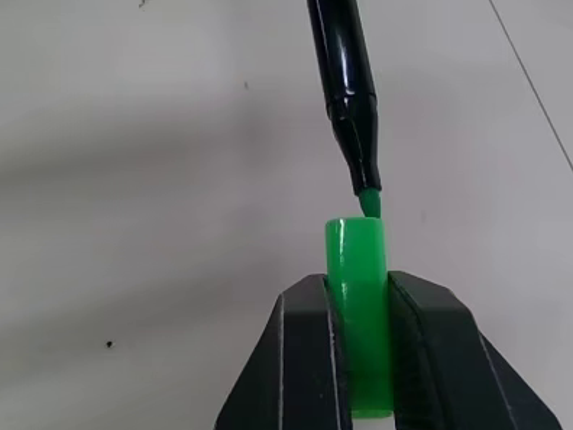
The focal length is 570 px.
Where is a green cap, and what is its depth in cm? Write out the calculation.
Location: (358, 287)
Edge pixels: (354, 218), (364, 417)
Size in pixels = sqrt((364 - 354)^2 + (417 - 218)^2) = 199 px
Real size: about 3.3 cm
Depth = focal length * real size / size in pixels = 570 * 3.3 / 199 = 9.5 cm
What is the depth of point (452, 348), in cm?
7.1
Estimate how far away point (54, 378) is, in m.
0.147
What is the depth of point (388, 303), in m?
0.094
